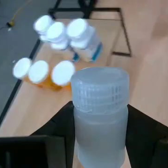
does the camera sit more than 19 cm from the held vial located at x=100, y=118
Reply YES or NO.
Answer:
NO
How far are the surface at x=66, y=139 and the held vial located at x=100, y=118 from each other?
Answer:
2.1 cm
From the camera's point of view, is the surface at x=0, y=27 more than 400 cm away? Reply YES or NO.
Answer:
NO
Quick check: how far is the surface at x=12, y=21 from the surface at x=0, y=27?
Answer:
25.7 cm
